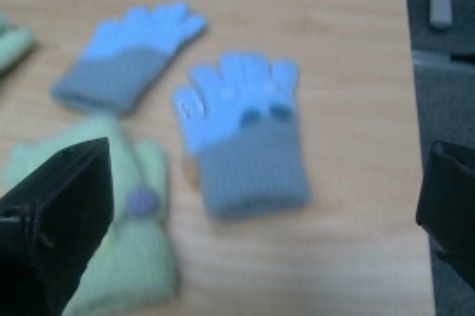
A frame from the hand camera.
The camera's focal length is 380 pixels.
Please work out how wide the grey cuff @ column 251, row 171 is. (in mm) Just the number.
55
Could you estimate how far the grey cuff @ column 251, row 171 is from the camera, in mm? Just the number.
199
